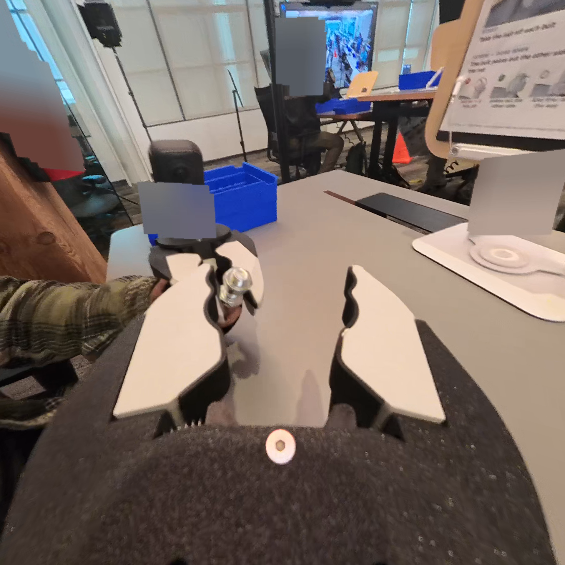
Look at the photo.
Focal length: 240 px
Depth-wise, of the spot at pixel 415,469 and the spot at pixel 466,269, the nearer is the spot at pixel 415,469.
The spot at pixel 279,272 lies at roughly 42.1 centimetres from the camera.
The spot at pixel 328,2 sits 320.4 centimetres from the camera.
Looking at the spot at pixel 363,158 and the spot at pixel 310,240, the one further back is the spot at pixel 363,158.
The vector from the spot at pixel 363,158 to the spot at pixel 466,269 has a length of 263.4 centimetres.
